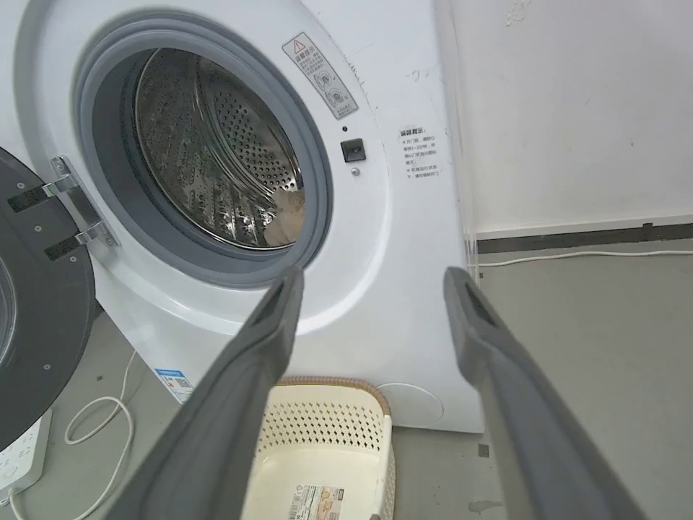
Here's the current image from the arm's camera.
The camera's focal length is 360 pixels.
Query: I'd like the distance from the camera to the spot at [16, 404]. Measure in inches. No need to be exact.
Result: Its depth is about 19 in.
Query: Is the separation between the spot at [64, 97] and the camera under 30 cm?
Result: no
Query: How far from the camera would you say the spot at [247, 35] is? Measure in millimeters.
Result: The spot at [247, 35] sits about 323 mm away.
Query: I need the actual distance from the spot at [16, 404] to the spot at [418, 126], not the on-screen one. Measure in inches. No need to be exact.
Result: 24 in
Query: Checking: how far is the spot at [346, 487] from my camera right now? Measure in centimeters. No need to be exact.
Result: The camera is 55 cm from the spot at [346, 487].
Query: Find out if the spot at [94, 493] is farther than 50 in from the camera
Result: no
